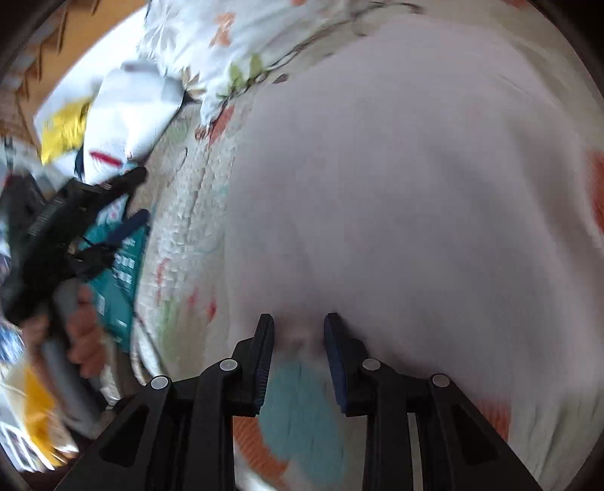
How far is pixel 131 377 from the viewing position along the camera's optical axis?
1.341ft

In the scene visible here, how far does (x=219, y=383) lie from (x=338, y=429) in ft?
0.272

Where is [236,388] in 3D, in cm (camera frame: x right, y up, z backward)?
(-2.2, -4.6, -7.1)

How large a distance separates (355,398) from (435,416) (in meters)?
0.029

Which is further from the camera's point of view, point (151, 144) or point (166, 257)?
point (151, 144)

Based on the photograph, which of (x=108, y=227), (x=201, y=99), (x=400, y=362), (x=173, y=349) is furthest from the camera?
(x=108, y=227)

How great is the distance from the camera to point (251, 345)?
9.6cm

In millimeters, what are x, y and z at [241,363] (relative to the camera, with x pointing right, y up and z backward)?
(-22, -40, -82)

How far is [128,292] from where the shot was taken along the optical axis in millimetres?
462

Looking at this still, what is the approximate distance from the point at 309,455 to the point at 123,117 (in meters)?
0.835

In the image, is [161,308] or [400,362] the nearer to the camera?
[400,362]

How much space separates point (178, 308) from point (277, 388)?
211mm

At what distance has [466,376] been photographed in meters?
0.073

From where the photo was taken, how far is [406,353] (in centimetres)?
9.6

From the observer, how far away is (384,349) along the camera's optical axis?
102 mm

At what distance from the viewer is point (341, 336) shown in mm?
98

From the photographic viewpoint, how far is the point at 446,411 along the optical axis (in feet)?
0.166
